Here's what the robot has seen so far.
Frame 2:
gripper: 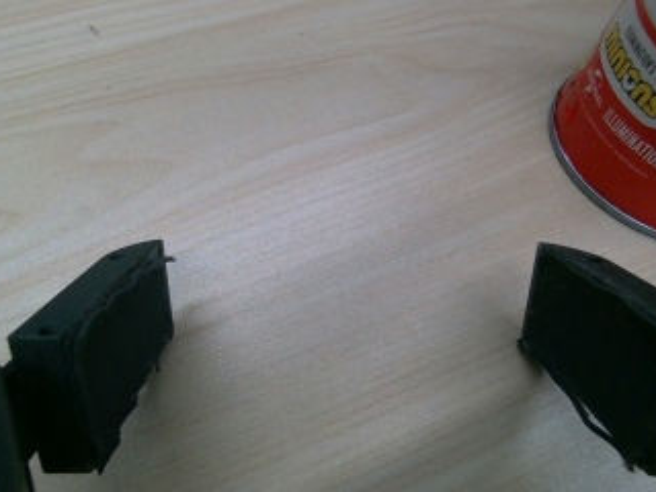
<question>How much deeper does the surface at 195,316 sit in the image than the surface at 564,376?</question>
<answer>2.3 cm</answer>
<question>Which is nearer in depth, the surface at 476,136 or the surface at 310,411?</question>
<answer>the surface at 310,411</answer>
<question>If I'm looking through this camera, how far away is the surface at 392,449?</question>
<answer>9.3 cm</answer>
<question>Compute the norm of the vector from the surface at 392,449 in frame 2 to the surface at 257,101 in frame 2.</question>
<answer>10.5 cm</answer>
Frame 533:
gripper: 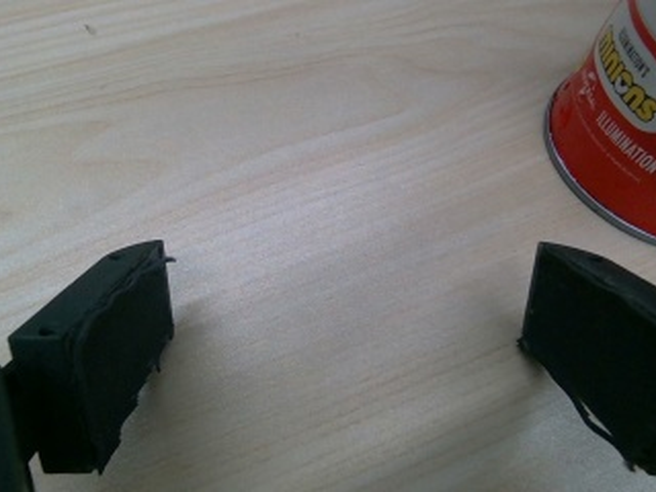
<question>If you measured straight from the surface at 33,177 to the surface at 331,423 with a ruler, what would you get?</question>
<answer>10.5 cm</answer>
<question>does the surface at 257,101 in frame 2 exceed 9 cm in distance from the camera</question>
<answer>yes</answer>
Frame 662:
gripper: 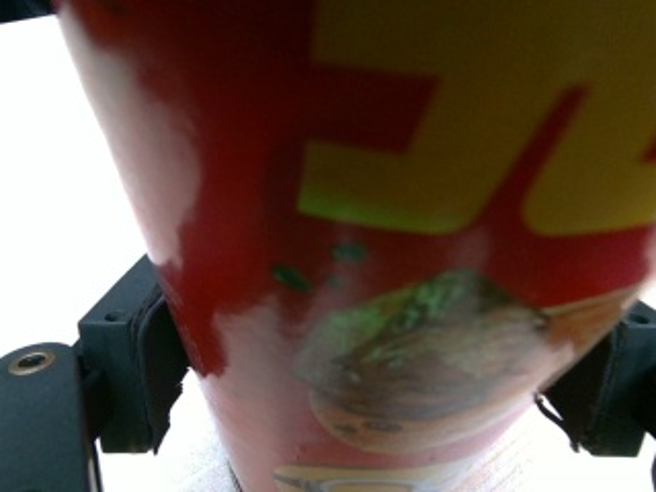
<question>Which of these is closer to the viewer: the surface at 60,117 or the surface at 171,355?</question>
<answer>the surface at 171,355</answer>
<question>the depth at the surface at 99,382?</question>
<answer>6.8 cm</answer>
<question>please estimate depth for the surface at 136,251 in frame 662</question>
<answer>20.1 cm</answer>
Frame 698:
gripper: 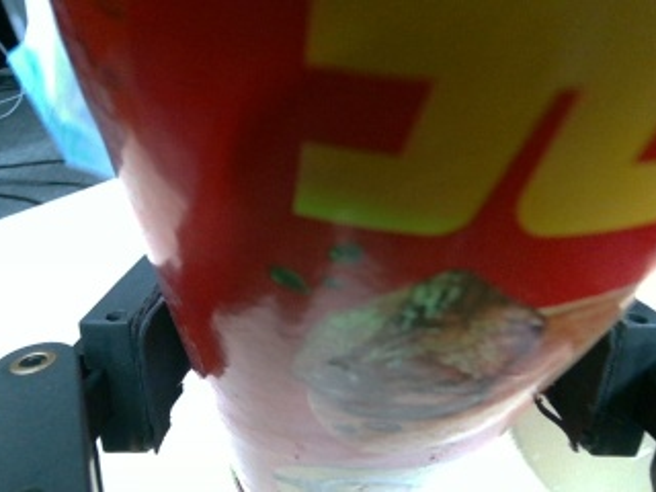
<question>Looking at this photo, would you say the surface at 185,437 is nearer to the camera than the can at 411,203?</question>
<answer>no</answer>
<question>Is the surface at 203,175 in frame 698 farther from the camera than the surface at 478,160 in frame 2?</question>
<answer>no</answer>
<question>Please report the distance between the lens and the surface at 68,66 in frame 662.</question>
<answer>31.5 cm</answer>
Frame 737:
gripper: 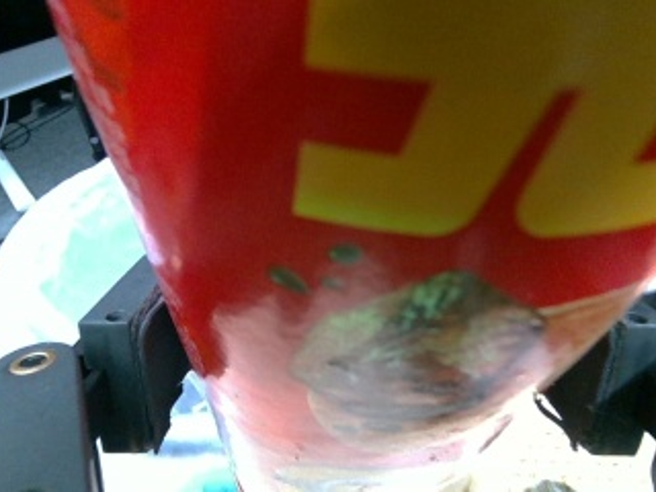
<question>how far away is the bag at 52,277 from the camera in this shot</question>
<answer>26.1 cm</answer>
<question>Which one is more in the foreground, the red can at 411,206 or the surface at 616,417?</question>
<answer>the red can at 411,206</answer>
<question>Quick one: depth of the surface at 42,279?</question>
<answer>25.2 cm</answer>
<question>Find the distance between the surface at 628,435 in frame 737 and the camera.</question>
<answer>7.9 cm</answer>
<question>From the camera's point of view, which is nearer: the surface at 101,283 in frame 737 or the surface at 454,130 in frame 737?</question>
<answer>the surface at 454,130 in frame 737</answer>
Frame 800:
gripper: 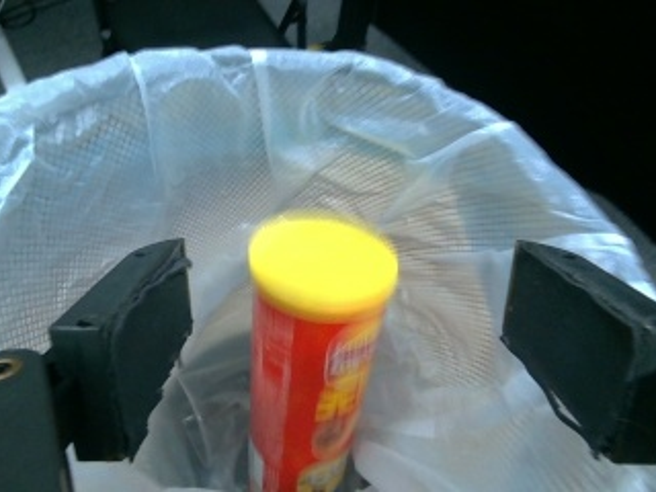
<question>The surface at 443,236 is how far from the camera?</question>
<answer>23.0 cm</answer>
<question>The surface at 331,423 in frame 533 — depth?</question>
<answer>9.5 cm</answer>
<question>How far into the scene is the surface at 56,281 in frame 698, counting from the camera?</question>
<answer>39.3 cm</answer>
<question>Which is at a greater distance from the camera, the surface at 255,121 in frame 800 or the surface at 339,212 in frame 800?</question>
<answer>the surface at 339,212 in frame 800</answer>
